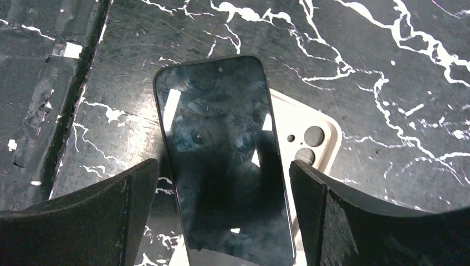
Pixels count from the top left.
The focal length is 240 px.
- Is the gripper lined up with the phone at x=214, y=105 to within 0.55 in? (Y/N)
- N
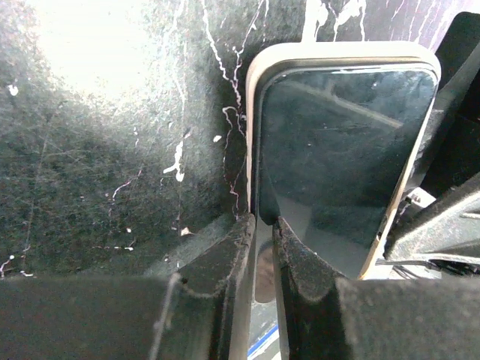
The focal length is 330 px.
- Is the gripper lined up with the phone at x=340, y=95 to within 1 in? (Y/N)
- N
